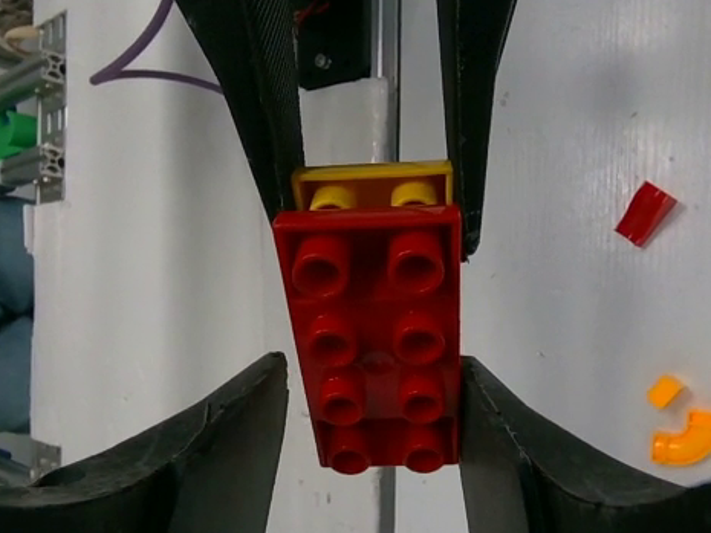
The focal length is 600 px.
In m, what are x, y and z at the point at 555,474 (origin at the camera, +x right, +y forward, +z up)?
(0.025, 0.074, -0.026)

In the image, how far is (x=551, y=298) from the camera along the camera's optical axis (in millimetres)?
360

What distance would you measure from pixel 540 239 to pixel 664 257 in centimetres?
7.3

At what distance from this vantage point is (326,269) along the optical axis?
0.344ft

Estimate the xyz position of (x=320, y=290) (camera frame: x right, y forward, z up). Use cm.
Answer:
(-0.6, 10.4, -0.4)

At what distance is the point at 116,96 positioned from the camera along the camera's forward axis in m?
0.710

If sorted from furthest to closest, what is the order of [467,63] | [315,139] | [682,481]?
1. [315,139]
2. [682,481]
3. [467,63]

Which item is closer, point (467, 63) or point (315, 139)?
point (467, 63)

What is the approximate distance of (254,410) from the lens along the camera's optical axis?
0.381 ft

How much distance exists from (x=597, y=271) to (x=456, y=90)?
0.882 ft

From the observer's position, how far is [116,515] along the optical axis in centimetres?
6.1

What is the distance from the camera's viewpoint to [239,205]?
57.0cm

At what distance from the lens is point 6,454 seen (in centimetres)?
93.3

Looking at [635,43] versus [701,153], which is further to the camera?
[635,43]

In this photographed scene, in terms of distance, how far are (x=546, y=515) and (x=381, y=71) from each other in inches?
16.70

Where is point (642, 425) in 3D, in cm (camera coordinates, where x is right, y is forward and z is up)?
(16.0, 32.1, -8.8)

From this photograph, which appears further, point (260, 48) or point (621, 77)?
point (621, 77)

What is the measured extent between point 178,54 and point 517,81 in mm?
396

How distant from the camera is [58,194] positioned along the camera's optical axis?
2.577ft

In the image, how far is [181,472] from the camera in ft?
0.259

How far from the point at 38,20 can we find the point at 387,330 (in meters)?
0.913

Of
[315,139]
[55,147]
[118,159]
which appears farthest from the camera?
[55,147]

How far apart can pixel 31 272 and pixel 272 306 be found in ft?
1.653
